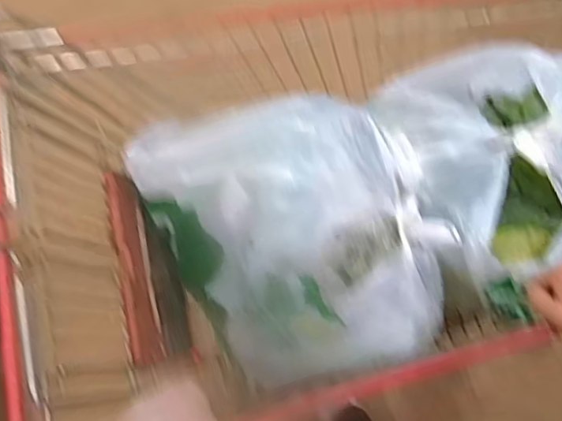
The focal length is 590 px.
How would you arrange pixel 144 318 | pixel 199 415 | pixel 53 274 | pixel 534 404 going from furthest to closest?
pixel 534 404 > pixel 144 318 > pixel 53 274 > pixel 199 415

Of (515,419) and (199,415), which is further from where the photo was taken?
(515,419)

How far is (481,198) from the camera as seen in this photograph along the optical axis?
0.771 m

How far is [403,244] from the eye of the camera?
739 millimetres

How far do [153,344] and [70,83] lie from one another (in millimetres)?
368

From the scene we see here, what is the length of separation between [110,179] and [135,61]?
6.50 inches

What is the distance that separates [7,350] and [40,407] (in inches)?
2.47

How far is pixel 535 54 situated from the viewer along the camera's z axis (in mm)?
720

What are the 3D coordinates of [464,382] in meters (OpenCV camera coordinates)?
(0.416, 0.391, 1.311)

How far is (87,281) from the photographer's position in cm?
70.5

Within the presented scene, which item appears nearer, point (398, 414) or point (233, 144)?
point (233, 144)

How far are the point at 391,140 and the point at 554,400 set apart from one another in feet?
2.555

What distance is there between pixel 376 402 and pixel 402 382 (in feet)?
0.326

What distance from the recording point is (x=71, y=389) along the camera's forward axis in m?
0.684

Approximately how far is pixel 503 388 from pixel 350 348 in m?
0.757

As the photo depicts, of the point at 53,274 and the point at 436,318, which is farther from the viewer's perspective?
the point at 436,318

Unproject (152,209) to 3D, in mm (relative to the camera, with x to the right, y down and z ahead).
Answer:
(-179, -2, 834)

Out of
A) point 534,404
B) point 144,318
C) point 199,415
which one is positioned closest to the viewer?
point 199,415

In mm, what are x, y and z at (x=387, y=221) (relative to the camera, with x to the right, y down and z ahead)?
(131, 13, 720)

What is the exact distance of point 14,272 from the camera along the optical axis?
23.06 inches

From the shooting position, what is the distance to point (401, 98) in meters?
0.869

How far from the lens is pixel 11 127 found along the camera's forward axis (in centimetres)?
64.9

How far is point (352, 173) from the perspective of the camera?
0.688 metres
